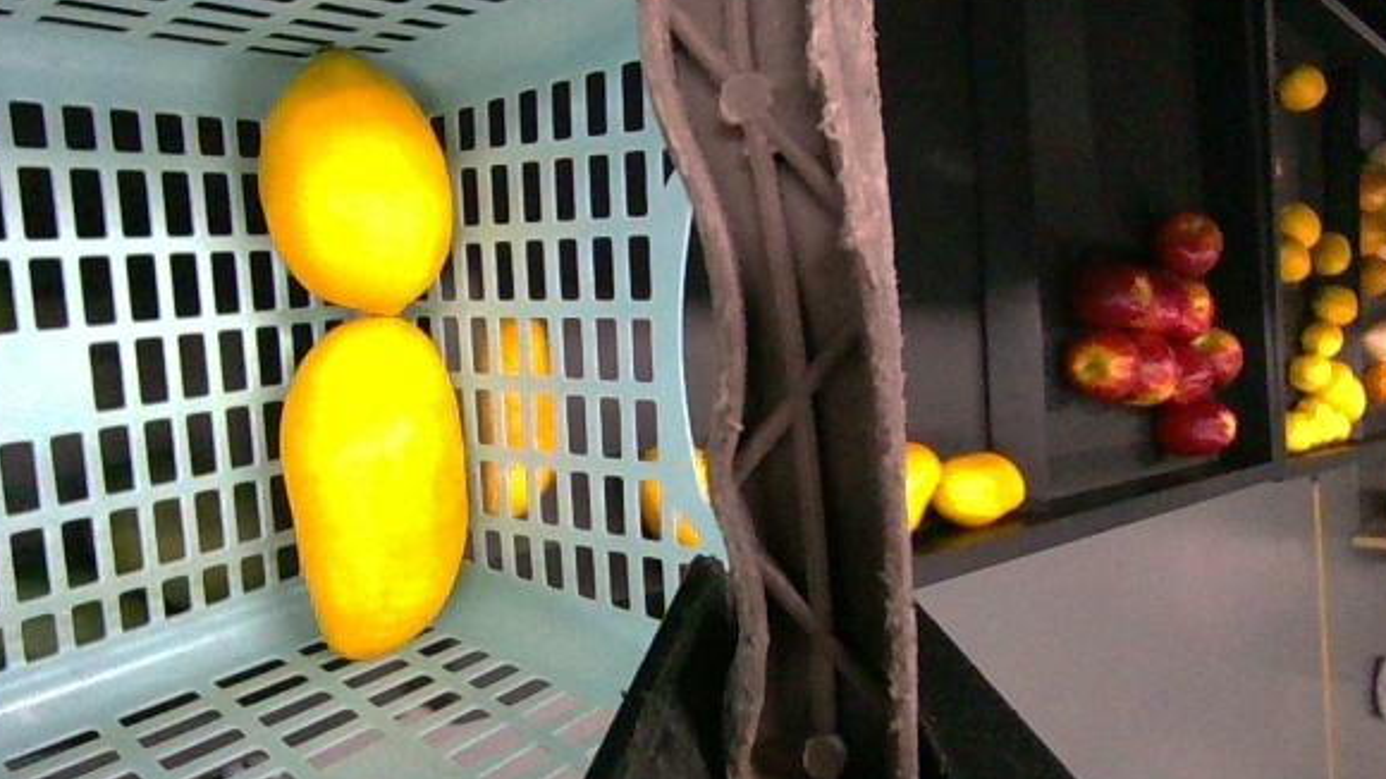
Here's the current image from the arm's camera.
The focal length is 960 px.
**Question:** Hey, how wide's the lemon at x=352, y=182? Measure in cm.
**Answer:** 5.8 centimeters.

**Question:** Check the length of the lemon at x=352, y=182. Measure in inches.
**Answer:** 3.2 inches.

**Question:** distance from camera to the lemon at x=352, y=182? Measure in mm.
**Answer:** 284 millimeters.

